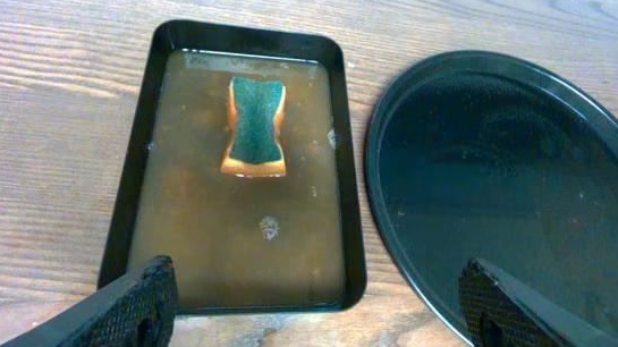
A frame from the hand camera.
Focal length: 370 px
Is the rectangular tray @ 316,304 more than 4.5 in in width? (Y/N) Y
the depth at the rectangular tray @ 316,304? 11.6 in
